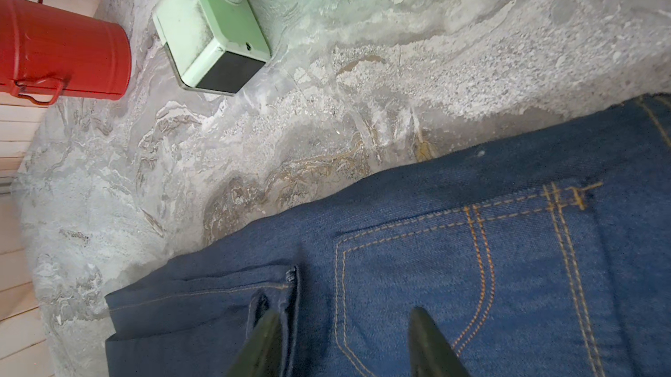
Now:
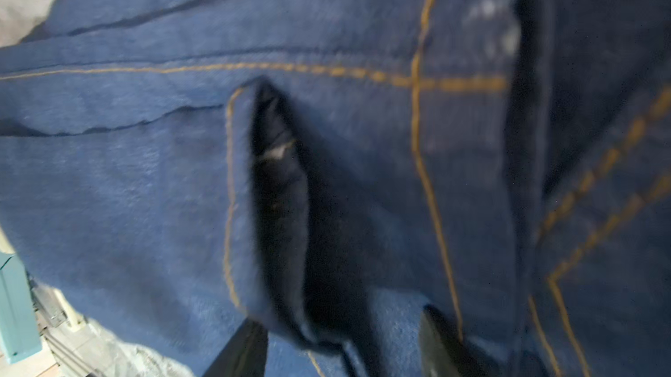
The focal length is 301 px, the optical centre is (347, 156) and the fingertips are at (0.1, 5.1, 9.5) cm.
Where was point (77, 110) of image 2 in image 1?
[178, 314]
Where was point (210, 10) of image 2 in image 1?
[250, 271]
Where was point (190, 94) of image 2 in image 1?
[236, 300]
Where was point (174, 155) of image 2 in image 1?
[224, 329]
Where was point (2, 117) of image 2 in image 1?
[128, 328]
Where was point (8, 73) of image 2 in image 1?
[142, 301]
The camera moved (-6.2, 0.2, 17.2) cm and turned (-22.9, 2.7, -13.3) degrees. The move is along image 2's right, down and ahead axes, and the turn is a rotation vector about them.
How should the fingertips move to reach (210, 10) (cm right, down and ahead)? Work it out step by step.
Same point in image 1: (250, 271)
Lens distortion: small, but non-square pixels can throw off triangulation
Estimated depth ≈ 8.6 cm
Right of the camera ≈ -3.9 cm
Down from the camera ≈ -3.9 cm
Offset = (right, down, depth) - fingertips = (-3.9, -3.9, 8.6) - (0.1, 5.1, 9.5) = (-4.0, -9.0, -0.9) cm
If I closed now, would that point be between the fingertips? no
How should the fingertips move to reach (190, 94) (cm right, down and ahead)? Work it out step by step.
Same point in image 1: (236, 300)
Lens distortion: small, but non-square pixels can throw off triangulation
Estimated depth ≈ 9.8 cm
Right of the camera = (x - centre x) · depth / focal length = (190 - 347) · 9.8 / 301 = -5.1 cm
Down from the camera = (y - centre y) · depth / focal length = (94 - 156) · 9.8 / 301 = -2.0 cm
Offset = (right, down, depth) - fingertips = (-5.1, -2.0, 9.8) - (0.1, 5.1, 9.5) = (-5.2, -7.1, 0.3) cm
If I closed now, would that point be between the fingertips? no
